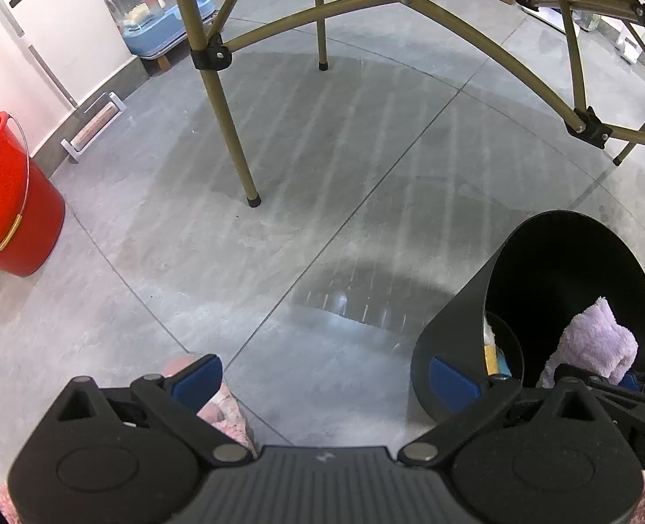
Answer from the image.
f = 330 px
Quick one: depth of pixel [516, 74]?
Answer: About 20.2 centimeters
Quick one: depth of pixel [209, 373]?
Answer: About 11.8 centimeters
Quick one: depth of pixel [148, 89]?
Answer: About 75.7 centimeters
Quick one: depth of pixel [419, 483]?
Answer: About 4.8 centimeters
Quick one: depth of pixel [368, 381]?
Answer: About 44.4 centimeters
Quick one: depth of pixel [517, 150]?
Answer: About 59.3 centimeters
